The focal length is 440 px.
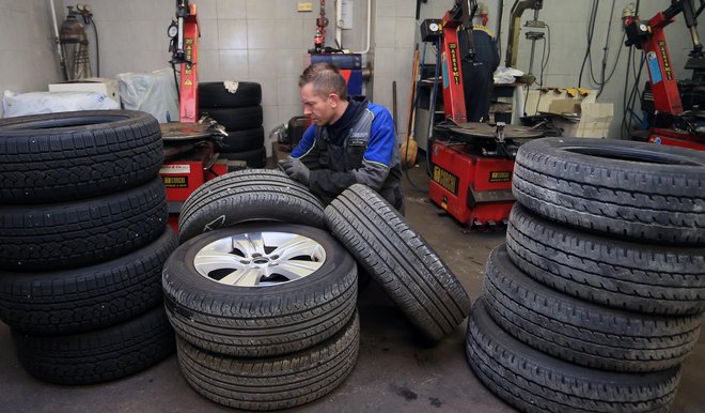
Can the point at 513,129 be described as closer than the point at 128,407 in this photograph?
No

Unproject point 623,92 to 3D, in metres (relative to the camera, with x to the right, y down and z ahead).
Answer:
(3.99, -1.68, 6.45)

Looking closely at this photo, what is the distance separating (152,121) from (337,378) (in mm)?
1249

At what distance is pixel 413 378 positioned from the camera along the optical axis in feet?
5.80

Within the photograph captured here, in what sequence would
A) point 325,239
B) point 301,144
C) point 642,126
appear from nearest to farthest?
point 325,239 < point 301,144 < point 642,126

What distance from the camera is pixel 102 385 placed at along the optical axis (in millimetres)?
1692

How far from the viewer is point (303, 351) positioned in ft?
5.12

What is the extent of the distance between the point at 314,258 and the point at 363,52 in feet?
13.4

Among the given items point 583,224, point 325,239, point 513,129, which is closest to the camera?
point 583,224

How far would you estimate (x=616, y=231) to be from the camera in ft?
4.45

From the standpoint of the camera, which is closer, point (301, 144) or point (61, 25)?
point (301, 144)

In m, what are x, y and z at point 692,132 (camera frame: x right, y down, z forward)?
(3.26, -0.71, 4.20)

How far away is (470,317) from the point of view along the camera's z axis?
1.87 meters

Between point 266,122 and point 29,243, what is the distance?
4.33 meters

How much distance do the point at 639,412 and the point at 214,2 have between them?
5402 millimetres

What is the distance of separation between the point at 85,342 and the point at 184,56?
254 cm

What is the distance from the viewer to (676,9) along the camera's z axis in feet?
13.8

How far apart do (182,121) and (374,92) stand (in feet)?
8.39

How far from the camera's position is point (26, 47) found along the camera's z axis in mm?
3803

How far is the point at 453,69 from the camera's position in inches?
161

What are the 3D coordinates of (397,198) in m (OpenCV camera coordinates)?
(0.26, -0.05, 2.47)

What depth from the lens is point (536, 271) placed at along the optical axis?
155 centimetres

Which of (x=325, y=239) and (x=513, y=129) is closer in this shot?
(x=325, y=239)
